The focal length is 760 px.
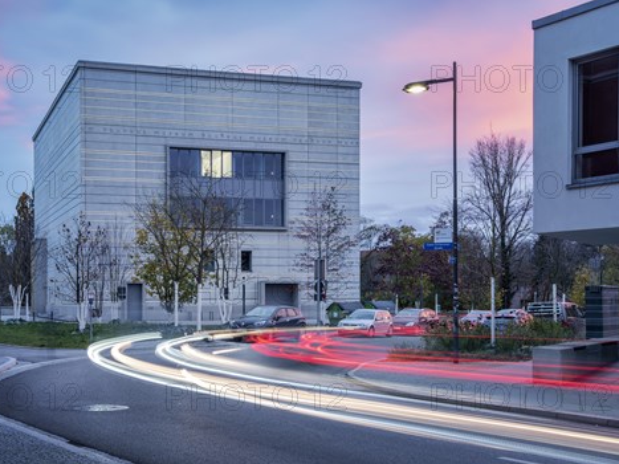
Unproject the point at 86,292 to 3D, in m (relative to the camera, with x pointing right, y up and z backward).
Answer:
(-13.33, -3.61, -45.57)

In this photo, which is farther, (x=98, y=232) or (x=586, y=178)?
(x=98, y=232)

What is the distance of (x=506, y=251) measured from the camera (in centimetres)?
4213

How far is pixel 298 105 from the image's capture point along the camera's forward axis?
6541 centimetres

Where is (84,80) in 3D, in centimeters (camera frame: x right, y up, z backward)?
(-1756, 1182, -5906)

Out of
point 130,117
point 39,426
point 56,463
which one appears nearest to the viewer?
point 56,463

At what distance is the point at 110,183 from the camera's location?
6014cm

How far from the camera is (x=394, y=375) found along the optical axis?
1823 cm

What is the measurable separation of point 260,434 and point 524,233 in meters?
34.9

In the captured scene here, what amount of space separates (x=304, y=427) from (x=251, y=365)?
10.9 meters

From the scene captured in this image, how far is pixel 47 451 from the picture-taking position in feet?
28.6

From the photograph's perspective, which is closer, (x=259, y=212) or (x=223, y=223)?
(x=223, y=223)

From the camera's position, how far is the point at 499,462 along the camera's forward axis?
8.92 meters

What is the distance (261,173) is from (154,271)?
64.6 ft

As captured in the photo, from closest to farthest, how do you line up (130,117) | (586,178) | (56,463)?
1. (56,463)
2. (586,178)
3. (130,117)

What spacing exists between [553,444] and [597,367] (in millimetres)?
8775

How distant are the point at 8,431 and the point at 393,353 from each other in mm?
15733

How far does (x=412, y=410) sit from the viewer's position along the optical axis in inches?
517

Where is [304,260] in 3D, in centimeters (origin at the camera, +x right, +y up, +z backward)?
(-45, -236, -6345)

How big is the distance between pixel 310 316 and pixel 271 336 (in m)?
30.2

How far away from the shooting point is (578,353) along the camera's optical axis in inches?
677

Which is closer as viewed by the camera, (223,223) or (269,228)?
(223,223)

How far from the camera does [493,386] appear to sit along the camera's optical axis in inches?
632
